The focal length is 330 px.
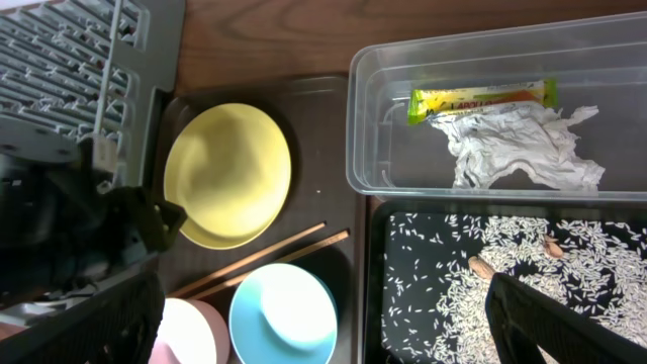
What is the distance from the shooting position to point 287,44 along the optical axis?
43.9 centimetres

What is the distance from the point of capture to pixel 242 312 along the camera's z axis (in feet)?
1.18

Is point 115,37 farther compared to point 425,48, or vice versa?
point 115,37

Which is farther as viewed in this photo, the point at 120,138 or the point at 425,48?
the point at 120,138

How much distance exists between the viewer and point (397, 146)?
364 mm

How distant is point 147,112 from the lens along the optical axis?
44.9cm

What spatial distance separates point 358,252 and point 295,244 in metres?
0.08

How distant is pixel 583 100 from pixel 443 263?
0.685ft

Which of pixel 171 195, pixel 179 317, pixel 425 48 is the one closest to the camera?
pixel 425 48

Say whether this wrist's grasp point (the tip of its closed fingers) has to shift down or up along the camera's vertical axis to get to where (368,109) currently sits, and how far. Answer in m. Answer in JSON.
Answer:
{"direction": "up", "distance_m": 0.102}

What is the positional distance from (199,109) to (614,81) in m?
0.47

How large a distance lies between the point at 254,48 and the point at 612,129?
1.374 feet

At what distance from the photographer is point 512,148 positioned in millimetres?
309

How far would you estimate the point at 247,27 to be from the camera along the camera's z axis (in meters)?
0.47

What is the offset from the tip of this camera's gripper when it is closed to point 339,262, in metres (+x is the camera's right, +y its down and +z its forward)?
(0.021, 0.057, 0.274)

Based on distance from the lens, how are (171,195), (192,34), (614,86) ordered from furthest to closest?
(192,34)
(171,195)
(614,86)

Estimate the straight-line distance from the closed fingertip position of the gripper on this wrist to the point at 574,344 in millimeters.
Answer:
59

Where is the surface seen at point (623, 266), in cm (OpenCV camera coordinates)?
(26.8, 7.6, 28.8)

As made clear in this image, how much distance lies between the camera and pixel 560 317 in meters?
0.07

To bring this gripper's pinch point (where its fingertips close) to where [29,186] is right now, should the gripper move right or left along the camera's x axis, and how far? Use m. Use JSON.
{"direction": "left", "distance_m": 0.169}

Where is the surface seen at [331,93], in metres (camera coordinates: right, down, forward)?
(0.013, -0.107, 0.403)

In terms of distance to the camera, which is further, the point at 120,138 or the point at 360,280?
the point at 120,138

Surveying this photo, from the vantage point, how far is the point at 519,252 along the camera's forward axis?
1.033ft

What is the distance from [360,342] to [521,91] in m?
0.30

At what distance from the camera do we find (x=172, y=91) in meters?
0.49

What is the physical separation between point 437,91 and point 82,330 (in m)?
0.34

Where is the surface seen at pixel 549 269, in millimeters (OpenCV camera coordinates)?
(215, 83, 305)
